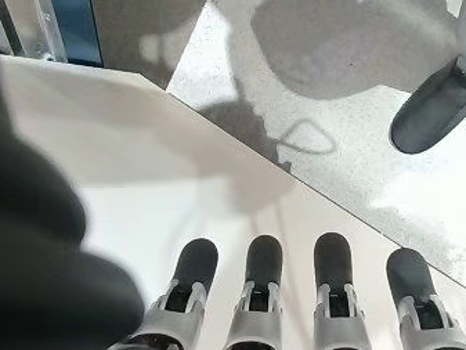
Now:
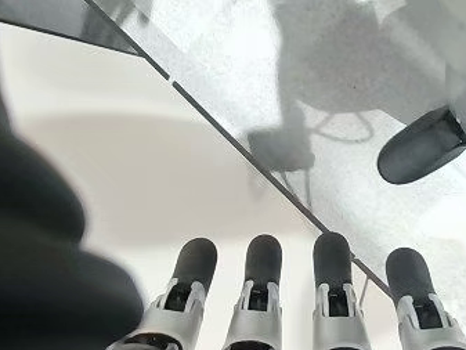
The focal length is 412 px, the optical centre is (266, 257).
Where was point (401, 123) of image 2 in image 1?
[406, 92]
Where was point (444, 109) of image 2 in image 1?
[449, 67]
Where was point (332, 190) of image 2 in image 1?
[346, 170]
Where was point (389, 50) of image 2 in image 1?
[379, 21]
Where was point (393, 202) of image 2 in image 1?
[409, 172]
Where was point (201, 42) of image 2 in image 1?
[188, 49]
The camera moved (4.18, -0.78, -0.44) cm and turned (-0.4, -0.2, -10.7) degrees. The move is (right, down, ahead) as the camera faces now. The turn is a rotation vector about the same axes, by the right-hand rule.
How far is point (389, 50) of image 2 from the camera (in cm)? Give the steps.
Same point in image 1: (379, 21)
Lens distortion: small
Corrected for the turn = (379, 21) rotated by (0.4, 0.2, 10.7) degrees = (423, 42)
Shift in x = 423 − 389 = 34 px
Pixels from centre = 423 − 266 = 157 px
Depth = (focal length × move right − pixels from centre × move ahead) / shift = (412 × 4.18 − 157 × (-0.44)) / 34 = (1722.16 − (-69.08)) / 34 = 1791.24 / 34 = 52.7 cm
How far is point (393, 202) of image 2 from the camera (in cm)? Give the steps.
Same point in image 1: (409, 172)
Lens distortion: small
Corrected for the turn = (409, 172) rotated by (0.4, 0.2, 10.7) degrees = (424, 197)
Shift in x = 424 − 393 = 31 px
Pixels from centre = 424 − 266 = 158 px
Depth = (focal length × move right − pixels from centre × move ahead) / shift = (412 × 4.18 − 158 × (-0.44)) / 31 = (1722.16 − (-69.52)) / 31 = 1791.68 / 31 = 57.8 cm
